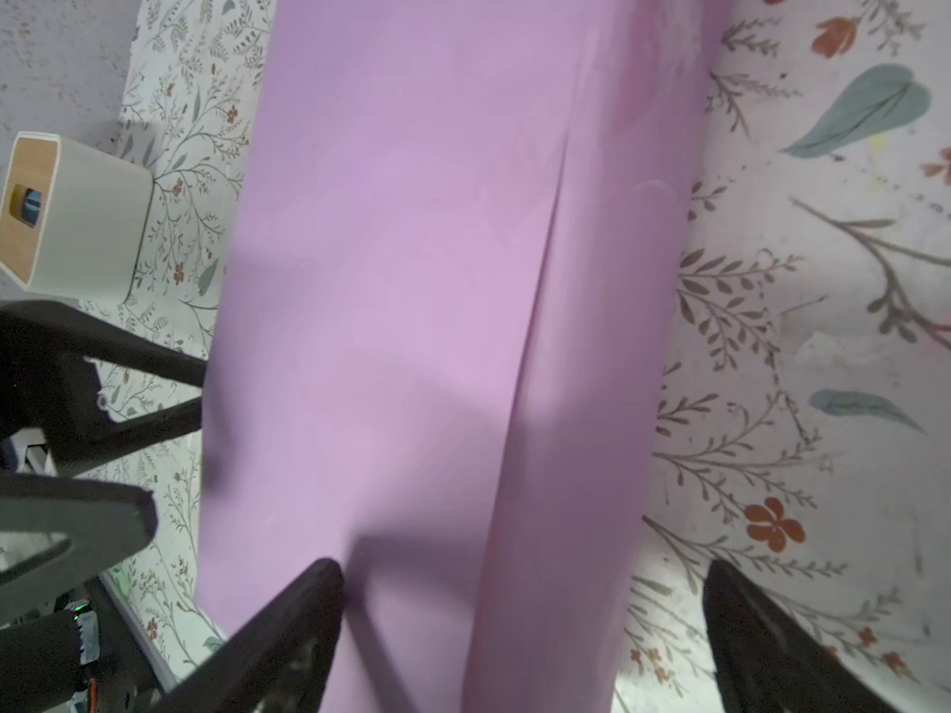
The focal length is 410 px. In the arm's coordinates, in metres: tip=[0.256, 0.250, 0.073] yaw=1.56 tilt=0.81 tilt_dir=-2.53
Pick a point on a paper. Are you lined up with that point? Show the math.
Paper: at (418, 282)
Spot straight below the gripper: (520, 583)
Gap right in the image ≈ -0.010 m
Gap up in the image ≈ 0.063 m
Image right, in the arm's axes = (cos(yaw), sin(yaw)) = (cos(1.56), sin(1.56)) = (0.011, 1.000)
Image up, in the arm's axes = (-sin(yaw), cos(yaw)) = (-1.000, 0.011)
Move = gap right × image right + gap up × image up = -0.010 × (0.011, 1.000) + 0.063 × (-1.000, 0.011) = (-0.063, -0.009) m
Goal = tip + move = (0.256, 0.250) + (-0.063, -0.009) = (0.193, 0.241) m
Length of the move = √((-0.063)² + (-0.009)²) = 0.064 m
Lined up (within 0.02 m)? 0.064 ≥ 0.02, so no
